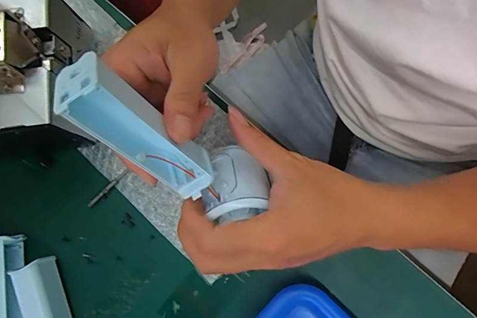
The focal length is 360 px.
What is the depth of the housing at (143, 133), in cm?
20.7
